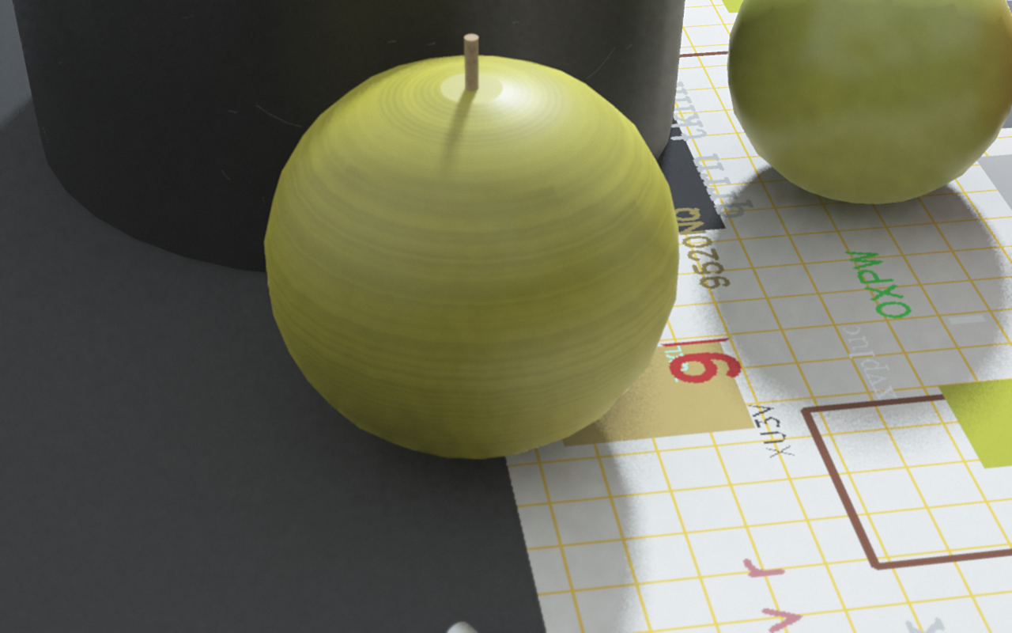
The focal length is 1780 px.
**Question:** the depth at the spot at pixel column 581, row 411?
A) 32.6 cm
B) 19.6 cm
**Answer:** A)

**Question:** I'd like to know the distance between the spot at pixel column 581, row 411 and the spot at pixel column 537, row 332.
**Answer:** 2.4 cm

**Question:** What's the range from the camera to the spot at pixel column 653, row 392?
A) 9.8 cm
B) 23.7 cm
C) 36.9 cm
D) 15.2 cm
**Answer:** C)

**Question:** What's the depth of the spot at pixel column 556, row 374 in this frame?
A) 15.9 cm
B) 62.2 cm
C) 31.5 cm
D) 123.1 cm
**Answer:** C)

